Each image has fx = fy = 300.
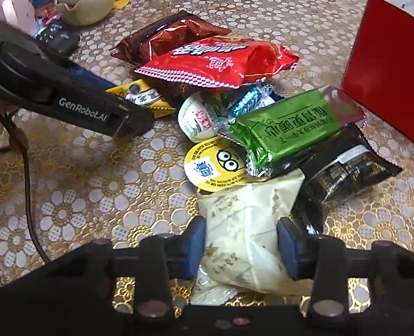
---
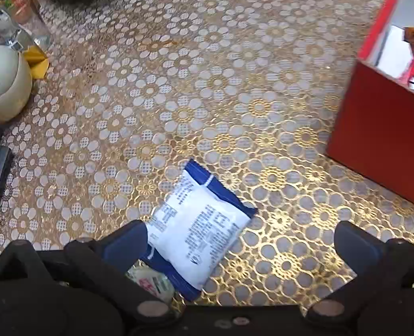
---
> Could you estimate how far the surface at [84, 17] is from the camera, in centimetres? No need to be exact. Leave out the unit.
37
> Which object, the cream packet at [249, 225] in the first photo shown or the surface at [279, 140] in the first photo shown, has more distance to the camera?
surface at [279, 140] in the first photo shown
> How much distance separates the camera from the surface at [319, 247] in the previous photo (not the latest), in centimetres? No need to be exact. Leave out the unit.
9
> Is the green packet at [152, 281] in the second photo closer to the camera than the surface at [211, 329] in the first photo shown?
Nope
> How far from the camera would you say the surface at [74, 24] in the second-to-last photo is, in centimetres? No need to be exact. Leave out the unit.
35
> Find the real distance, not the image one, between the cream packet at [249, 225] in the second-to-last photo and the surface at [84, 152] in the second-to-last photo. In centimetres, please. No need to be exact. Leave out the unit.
17
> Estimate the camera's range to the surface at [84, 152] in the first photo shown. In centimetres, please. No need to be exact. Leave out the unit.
24
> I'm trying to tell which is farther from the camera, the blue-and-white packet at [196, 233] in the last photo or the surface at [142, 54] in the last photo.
surface at [142, 54] in the last photo
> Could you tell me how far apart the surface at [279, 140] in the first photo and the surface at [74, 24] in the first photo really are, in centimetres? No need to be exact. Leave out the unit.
34
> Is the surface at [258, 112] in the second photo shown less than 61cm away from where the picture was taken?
Yep
